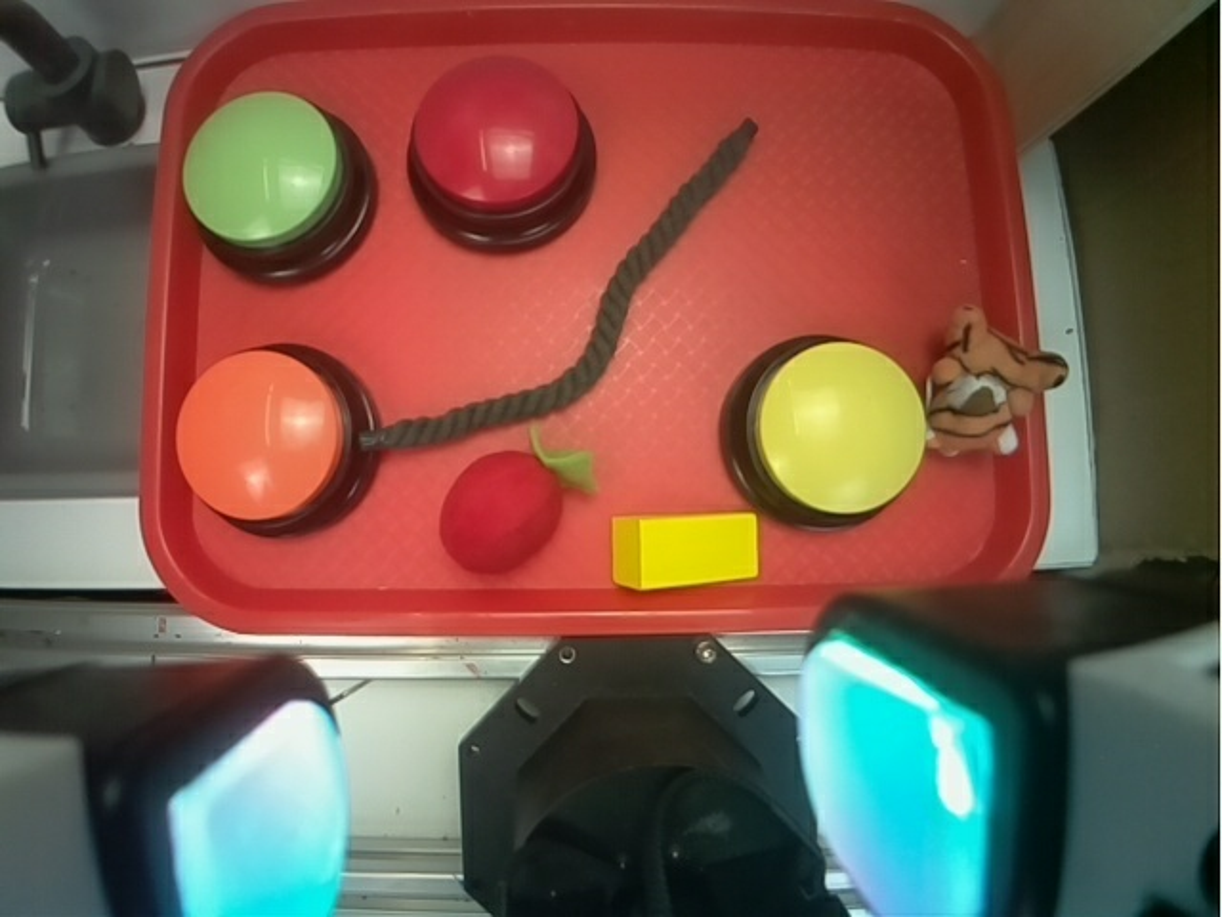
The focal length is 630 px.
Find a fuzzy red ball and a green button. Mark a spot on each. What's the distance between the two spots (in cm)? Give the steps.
Fuzzy red ball: pixel (503, 514), depth ≈ 25.2 cm
Green button: pixel (268, 170), depth ≈ 26.2 cm
Gap across the image ≈ 17.9 cm
Depth gap = 26.2 - 25.2 = 1.0 cm
Total distance = sqrt(gap across the image^2 + depth gap^2) = sqrt(17.9^2 + 1.0^2) = 17.9 cm
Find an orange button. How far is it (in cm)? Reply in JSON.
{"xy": [264, 436], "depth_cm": 25.6}
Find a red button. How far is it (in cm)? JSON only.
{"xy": [499, 128], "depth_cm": 25.9}
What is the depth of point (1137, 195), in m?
0.271
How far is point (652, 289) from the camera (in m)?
0.292
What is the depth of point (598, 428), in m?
0.288
